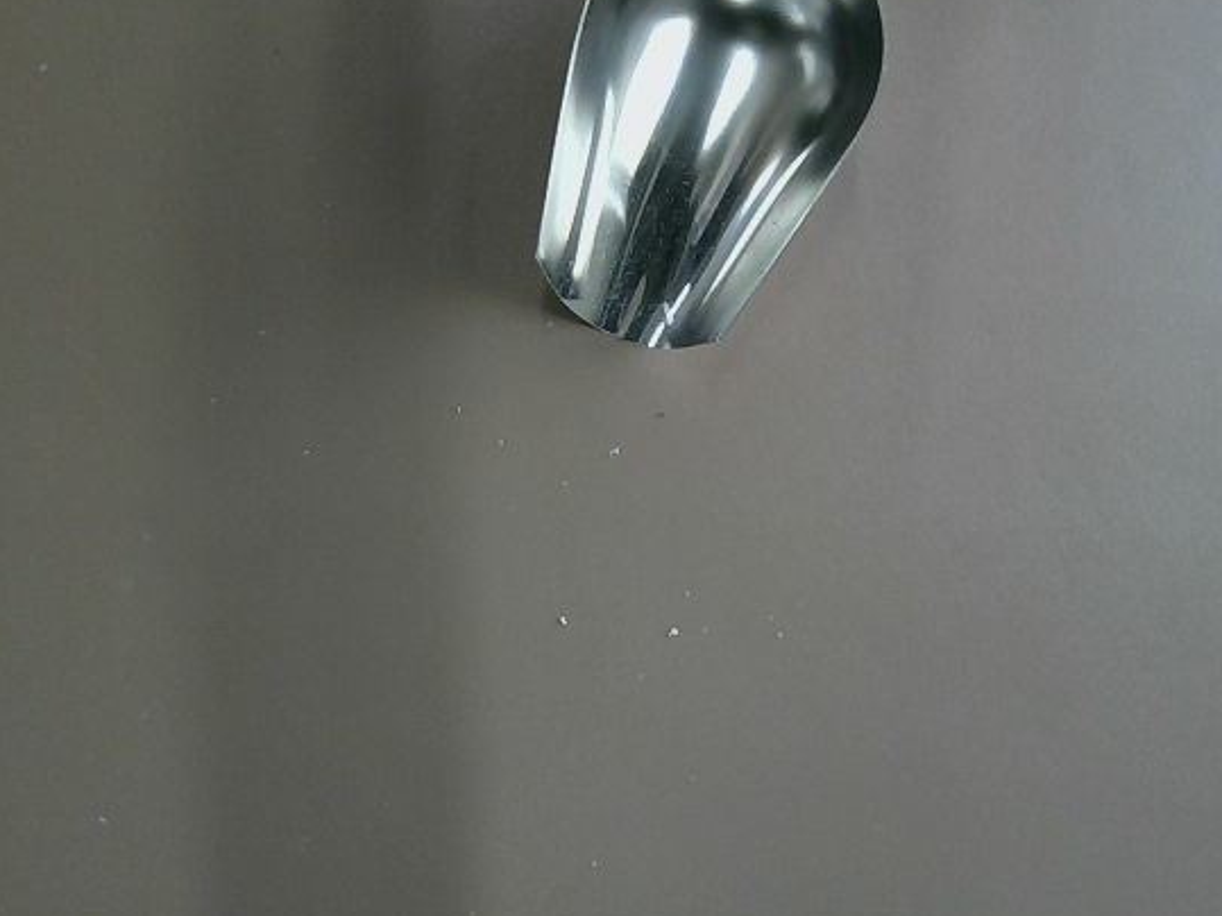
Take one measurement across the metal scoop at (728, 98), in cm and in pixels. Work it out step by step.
True span ~ 9.5 cm
Opposite edges: (571, 59), (855, 130)
Span in the image = sqrt((855 - 571)**2 + (130 - 59)**2) = 293 px
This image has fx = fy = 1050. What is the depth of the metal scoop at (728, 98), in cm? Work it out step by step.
Depth = focal length * true span / span in the image = 1050 * 9.5 / 293 = 34.0 cm
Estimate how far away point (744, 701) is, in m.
0.375
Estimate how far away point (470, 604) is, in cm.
36.8
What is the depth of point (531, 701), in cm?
37.0
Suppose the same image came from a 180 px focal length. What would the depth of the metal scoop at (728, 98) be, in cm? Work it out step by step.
Depth = focal length * true span / span in the image = 180 * 9.5 / 293 = 5.8 cm
